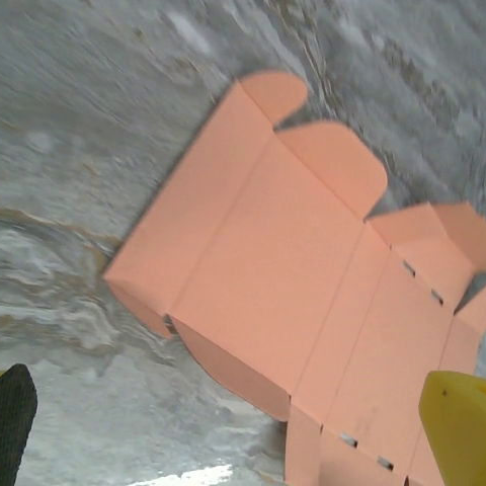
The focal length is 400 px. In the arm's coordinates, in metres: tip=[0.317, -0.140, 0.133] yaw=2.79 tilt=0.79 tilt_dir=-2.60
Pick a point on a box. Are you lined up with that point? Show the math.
Box: at (294, 273)
Where the gripper would land, going straight down: (92, 343)
Offset right in the image ≈ 0.130 m
Offset up in the image ≈ 0.039 m
Image right, in the arm's axes = (cos(yaw), sin(yaw)) = (cos(2.79), sin(2.79)) = (-0.939, 0.344)
Image up, in the arm's axes = (-sin(yaw), cos(yaw)) = (-0.344, -0.939)
Move = offset right · image right + offset up · image up = 0.130 · (-0.939, 0.344) + 0.039 · (-0.344, -0.939) = (-0.135, 0.008) m
Goal = tip + move = (0.317, -0.140) + (-0.135, 0.008) = (0.182, -0.132) m
Distance to move = √((-0.135)² + 0.008²) = 0.135 m
Lined up (within 0.02 m)? 0.135 ≥ 0.02, so no
